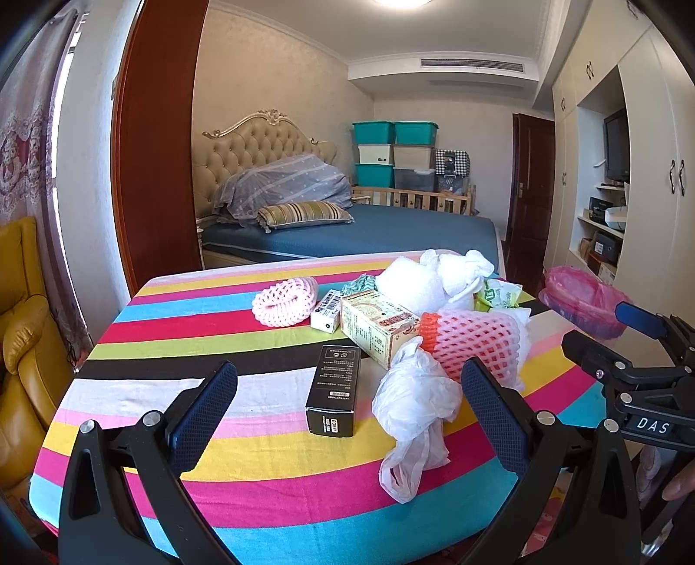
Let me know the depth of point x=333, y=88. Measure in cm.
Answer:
Approx. 295.1 cm
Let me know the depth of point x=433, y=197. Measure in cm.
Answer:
Approx. 329.7 cm
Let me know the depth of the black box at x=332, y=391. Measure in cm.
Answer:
Approx. 21.1 cm
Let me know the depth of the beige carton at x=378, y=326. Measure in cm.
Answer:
Approx. 28.3 cm
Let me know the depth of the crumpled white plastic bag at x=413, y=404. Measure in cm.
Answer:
Approx. 18.3 cm
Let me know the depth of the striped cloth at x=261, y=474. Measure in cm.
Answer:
Approx. 16.8 cm
